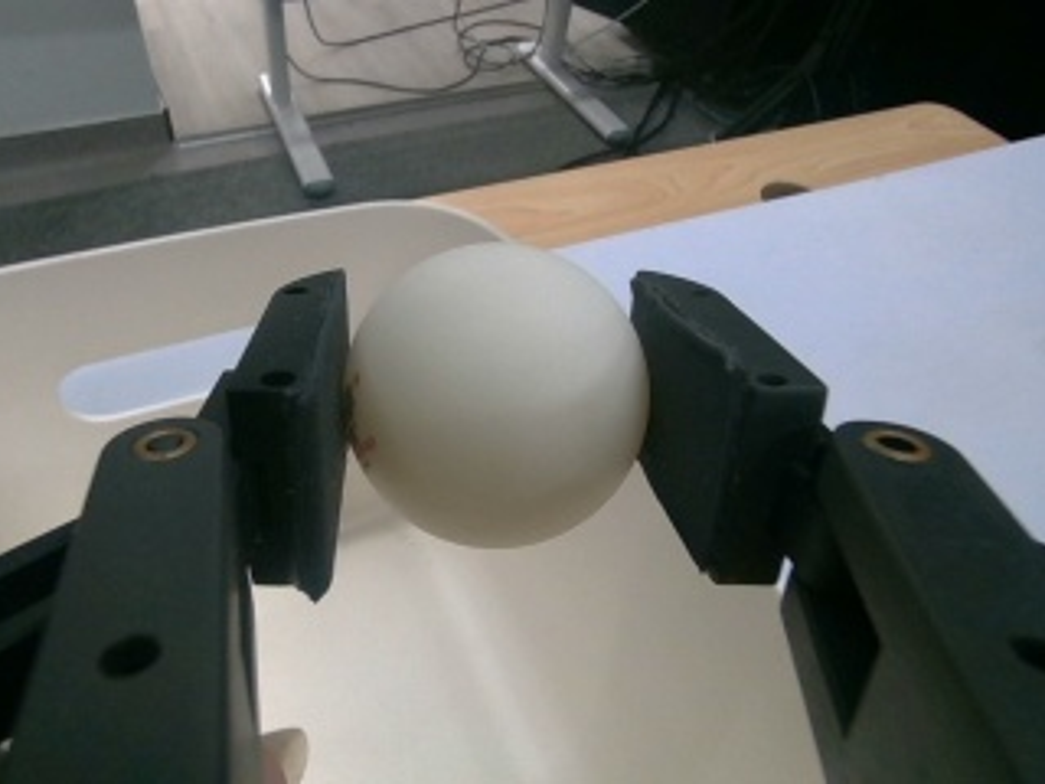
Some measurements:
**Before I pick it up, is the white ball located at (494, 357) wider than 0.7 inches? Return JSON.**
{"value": true}

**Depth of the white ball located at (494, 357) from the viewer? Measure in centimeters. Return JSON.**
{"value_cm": 10.0}

